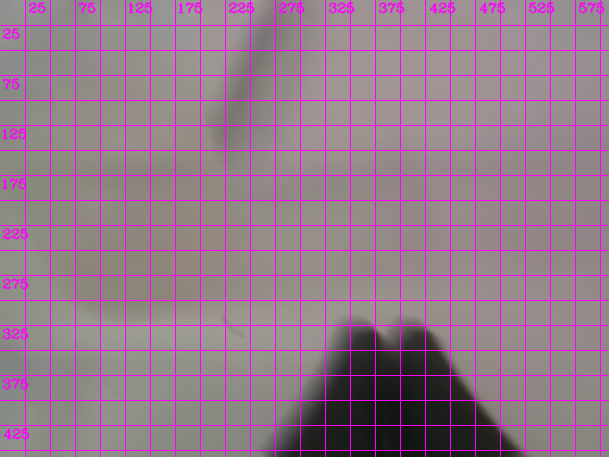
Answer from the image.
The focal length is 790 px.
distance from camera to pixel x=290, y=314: 35 centimetres
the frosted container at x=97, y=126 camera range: 30 centimetres
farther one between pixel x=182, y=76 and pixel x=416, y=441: pixel x=182, y=76
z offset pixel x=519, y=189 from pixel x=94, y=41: 11 centimetres
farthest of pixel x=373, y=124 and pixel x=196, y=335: pixel x=373, y=124
